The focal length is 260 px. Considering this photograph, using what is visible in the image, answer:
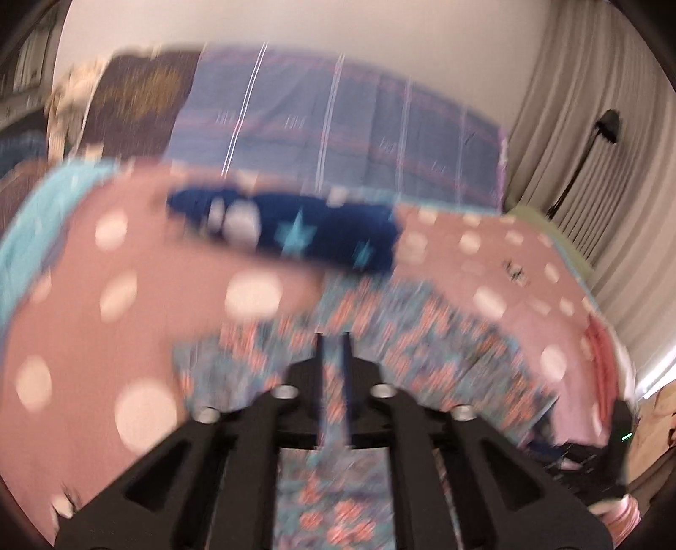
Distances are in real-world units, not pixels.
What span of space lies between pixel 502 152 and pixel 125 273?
155.5 cm

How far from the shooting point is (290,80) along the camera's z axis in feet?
2.465

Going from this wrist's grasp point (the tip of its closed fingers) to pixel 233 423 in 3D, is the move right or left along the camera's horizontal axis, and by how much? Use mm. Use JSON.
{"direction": "left", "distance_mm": 30}

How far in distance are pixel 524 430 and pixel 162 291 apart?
1.684 ft

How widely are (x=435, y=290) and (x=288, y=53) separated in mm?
998

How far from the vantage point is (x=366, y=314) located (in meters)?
0.321

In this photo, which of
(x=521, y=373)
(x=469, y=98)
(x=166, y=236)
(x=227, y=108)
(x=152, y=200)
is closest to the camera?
(x=521, y=373)

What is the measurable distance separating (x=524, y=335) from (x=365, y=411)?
459mm

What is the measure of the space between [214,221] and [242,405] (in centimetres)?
26.0

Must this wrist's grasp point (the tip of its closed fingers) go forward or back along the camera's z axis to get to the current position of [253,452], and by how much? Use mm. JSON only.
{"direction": "back", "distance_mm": 80}

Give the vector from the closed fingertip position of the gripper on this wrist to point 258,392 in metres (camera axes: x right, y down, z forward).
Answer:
(-0.071, 0.074, 0.085)

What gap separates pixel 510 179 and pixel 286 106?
1366mm

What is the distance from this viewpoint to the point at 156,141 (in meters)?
0.657

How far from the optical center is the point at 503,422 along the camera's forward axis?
24.4 centimetres

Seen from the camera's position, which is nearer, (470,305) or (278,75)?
(470,305)

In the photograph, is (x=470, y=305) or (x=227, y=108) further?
(x=227, y=108)

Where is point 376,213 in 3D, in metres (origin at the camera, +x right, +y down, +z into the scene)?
(0.057, -0.085, 0.351)

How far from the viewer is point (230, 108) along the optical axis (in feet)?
2.371

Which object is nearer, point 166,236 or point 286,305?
point 286,305

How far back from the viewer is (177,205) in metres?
0.350

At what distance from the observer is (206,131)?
71.0 cm

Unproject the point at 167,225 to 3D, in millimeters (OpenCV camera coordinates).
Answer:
(-302, -89, 392)

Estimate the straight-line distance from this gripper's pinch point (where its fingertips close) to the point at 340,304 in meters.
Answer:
0.193

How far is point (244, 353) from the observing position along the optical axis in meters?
0.242

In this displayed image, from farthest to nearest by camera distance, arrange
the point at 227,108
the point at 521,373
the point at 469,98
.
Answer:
the point at 469,98
the point at 227,108
the point at 521,373

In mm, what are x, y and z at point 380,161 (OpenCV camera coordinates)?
(164, -417, 885)

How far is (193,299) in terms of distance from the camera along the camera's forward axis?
0.280m
